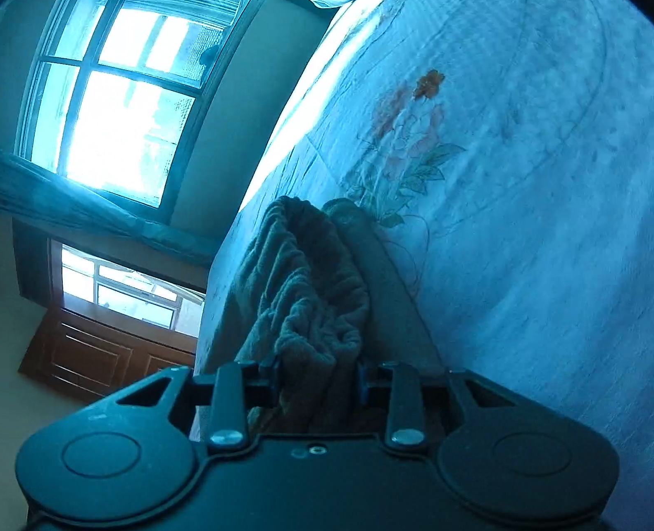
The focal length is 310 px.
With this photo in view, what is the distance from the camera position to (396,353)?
119 millimetres

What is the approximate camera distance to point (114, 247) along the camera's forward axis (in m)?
1.702

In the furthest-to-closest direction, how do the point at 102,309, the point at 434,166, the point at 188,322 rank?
the point at 188,322
the point at 102,309
the point at 434,166

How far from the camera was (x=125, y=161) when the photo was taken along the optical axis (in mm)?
1667

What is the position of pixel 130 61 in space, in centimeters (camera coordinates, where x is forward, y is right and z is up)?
(135.2, -125.3, 134.3)

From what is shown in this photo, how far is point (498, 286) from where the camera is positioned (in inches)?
4.11

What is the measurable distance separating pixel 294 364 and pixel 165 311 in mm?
4458

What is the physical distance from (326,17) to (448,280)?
5.802 feet

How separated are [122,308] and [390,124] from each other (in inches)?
185.87

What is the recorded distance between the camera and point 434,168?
160 mm

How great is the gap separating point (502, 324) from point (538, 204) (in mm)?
47

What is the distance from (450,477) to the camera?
42mm

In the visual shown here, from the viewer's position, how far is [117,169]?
1.682 m

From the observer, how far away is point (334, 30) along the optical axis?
75.1 cm

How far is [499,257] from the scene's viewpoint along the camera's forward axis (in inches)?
4.21

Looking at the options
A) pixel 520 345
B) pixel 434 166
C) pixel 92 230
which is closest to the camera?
pixel 520 345

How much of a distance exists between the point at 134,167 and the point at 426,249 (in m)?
2.156

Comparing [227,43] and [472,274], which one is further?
[227,43]

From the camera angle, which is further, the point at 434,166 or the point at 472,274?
the point at 434,166

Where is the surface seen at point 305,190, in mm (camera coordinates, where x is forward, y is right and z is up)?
(392, -27, 98)

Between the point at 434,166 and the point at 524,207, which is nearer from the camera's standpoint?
the point at 524,207

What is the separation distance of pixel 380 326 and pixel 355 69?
0.386 meters

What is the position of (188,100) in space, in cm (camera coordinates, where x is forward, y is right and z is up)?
(150.6, -81.3, 99.2)
